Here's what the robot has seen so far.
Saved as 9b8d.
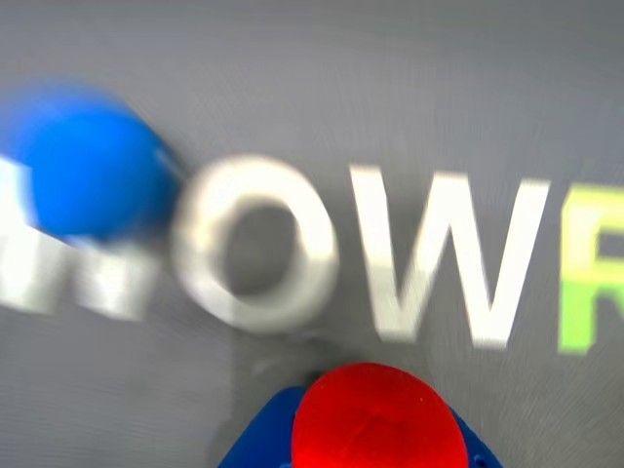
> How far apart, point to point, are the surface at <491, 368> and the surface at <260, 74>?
4.9 inches
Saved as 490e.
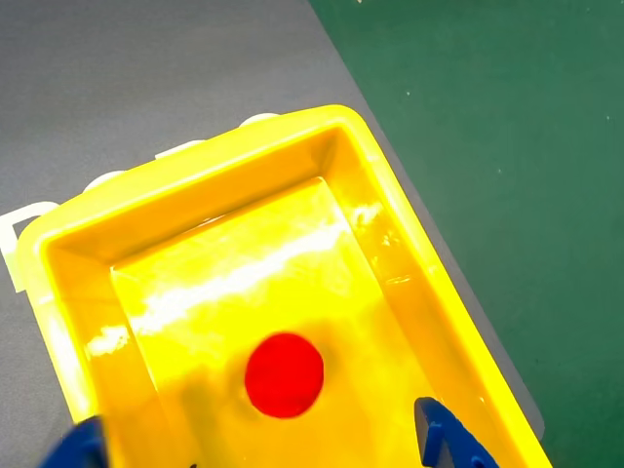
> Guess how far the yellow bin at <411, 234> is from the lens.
6.1 inches
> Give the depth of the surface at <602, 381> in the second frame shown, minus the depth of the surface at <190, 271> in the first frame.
3.7 inches
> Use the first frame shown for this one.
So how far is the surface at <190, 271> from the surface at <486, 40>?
5.1 inches
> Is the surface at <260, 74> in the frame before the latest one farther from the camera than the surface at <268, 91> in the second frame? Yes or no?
No
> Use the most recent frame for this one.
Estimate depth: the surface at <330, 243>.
8.0 inches
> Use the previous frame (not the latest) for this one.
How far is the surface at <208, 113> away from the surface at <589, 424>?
6.4 inches
